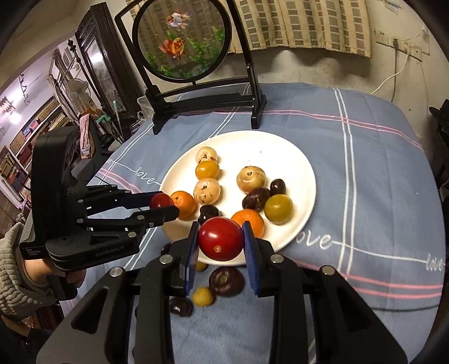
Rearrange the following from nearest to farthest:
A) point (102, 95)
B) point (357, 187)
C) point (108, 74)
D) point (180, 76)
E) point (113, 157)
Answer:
point (357, 187) → point (180, 76) → point (113, 157) → point (108, 74) → point (102, 95)

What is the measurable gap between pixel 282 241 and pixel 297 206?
60 millimetres

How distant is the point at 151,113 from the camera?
1122mm

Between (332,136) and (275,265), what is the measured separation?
31.9 cm

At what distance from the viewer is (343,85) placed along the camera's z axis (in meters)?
0.687

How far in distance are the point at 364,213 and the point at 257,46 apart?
34.59 inches

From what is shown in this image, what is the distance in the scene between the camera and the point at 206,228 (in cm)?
10.6

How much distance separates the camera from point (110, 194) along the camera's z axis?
172 mm

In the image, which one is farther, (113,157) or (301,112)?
(113,157)

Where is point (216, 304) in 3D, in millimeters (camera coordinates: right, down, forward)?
(-8, 157, 182)

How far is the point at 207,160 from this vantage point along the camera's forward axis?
298 mm

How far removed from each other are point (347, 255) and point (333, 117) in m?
0.301

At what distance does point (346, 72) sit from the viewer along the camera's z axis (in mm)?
614

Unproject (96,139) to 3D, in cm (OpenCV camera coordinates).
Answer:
(-151.8, -52.6, 162.2)

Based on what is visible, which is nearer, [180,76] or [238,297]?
[238,297]

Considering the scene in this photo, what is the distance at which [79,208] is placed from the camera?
0.424ft

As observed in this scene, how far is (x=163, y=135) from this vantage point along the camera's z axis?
495 mm
